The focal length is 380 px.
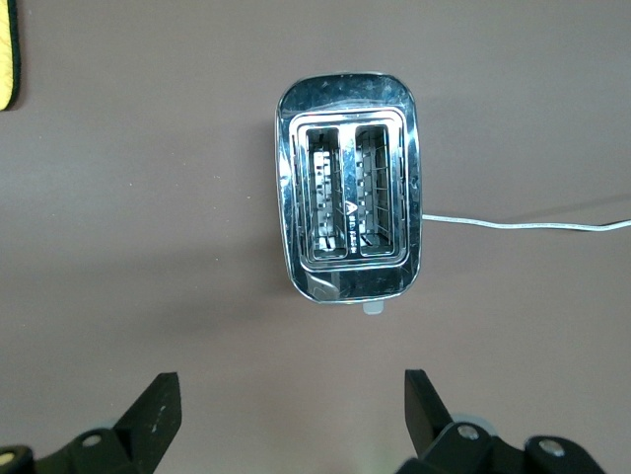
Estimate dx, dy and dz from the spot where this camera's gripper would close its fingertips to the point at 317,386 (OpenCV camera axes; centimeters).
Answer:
(1.1, 18.6, 46.9)

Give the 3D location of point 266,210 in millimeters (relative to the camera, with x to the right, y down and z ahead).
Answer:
(-79, -43, 590)

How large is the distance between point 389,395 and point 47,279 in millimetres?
582

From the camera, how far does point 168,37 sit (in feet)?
1.809

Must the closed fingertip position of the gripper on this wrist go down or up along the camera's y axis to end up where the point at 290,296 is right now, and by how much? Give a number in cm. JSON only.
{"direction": "down", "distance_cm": 3.3}

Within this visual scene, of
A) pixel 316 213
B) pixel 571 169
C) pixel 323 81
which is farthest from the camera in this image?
pixel 571 169

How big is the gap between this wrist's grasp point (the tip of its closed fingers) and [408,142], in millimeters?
309

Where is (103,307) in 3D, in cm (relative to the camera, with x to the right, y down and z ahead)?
(-34.3, 11.0, 60.5)

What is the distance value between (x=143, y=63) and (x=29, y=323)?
1.462ft

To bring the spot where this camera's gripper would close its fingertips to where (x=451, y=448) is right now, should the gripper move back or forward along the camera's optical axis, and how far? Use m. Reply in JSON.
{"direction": "back", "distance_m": 0.066}

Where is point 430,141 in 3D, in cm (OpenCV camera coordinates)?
(17.1, -14.7, 57.7)

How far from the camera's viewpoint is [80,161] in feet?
1.882

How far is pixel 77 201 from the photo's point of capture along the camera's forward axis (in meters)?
0.581

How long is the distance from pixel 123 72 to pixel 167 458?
62.7 centimetres

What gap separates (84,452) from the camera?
99 mm

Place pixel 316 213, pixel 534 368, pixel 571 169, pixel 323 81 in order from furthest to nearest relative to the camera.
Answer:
pixel 534 368, pixel 571 169, pixel 316 213, pixel 323 81

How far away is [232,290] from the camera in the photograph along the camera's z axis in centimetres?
60.7

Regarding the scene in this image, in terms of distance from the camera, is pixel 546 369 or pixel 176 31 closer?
pixel 176 31

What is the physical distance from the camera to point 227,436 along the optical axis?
64.3 cm

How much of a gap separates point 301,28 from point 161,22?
8.00 inches

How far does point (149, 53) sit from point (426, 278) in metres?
0.540

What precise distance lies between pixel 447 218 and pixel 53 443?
29.40 inches

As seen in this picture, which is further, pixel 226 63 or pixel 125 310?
pixel 125 310

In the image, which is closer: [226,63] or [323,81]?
[323,81]

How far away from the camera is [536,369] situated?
2.079 feet

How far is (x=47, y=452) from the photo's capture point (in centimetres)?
63.6

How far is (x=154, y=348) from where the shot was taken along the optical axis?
617mm
